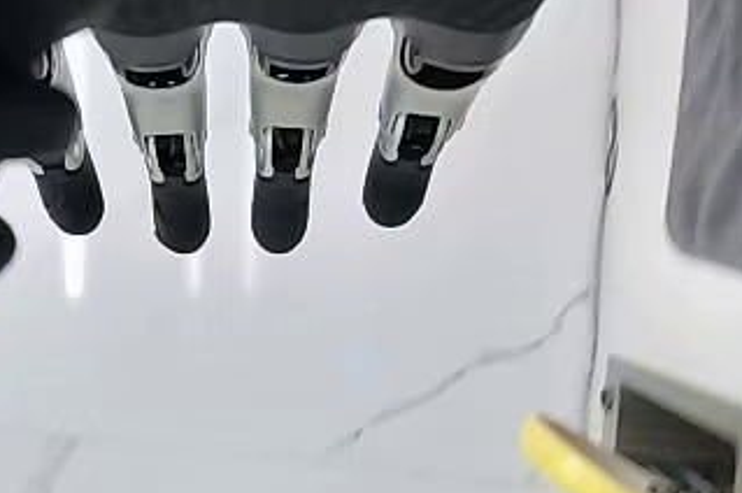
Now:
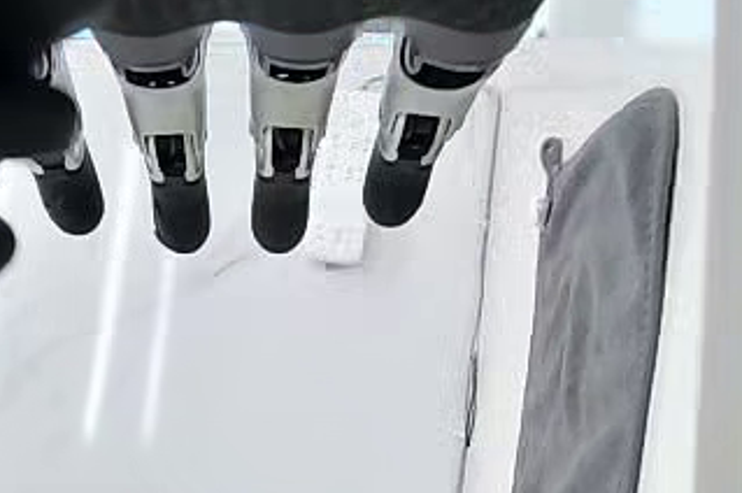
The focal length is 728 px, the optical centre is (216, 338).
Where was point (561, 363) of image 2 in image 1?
[722, 44]
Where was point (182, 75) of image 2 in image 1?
on the gripper
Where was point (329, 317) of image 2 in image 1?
hidden
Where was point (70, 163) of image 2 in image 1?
on the gripper
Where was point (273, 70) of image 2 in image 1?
on the gripper
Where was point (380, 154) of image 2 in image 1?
on the gripper
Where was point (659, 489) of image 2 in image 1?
out of view
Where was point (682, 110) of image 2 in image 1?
out of view
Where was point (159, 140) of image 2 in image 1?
on the gripper
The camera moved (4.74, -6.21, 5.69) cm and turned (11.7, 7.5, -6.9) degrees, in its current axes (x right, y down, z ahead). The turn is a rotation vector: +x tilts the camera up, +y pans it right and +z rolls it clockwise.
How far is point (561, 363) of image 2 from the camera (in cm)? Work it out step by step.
Same point in image 1: (722, 44)
Lens distortion: small
Without the rotation = (722, 44) rotated by (-11.7, -7.5, 6.9) degrees = (591, 270)
Disparity in y = 270 - 363 = -93 px
Pixels from centre = 270 - 338 = -68 px
Depth = (focal length * move down - pixels from centre * move ahead) / disparity = (728 * (-6.21) - (-68) * 5.69) / (-93) = (-4520.88 - (-386.92)) / (-93) = -4133.96 / (-93) = 44.5 cm
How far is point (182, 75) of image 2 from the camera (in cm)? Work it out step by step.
Same point in image 1: it moves with the camera, so can't triangulate
Depth by eye ≈ 12.8 cm
